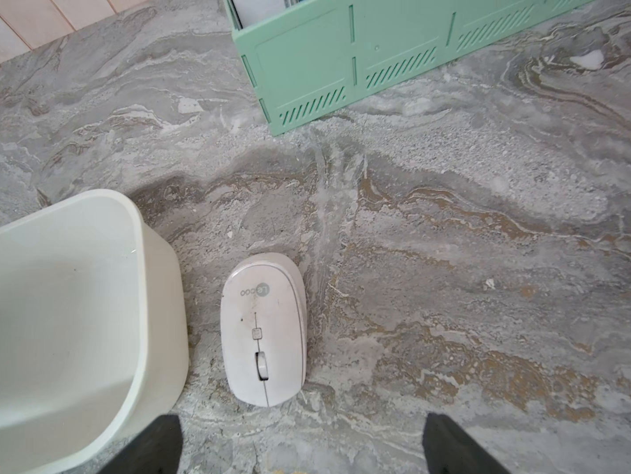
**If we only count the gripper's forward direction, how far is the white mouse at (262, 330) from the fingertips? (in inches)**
Approximately 3.6 inches.

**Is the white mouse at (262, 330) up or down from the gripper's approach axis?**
Down.

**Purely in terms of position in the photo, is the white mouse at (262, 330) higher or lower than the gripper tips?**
Higher.

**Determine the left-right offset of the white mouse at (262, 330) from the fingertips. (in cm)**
Left by 2.9 centimetres.

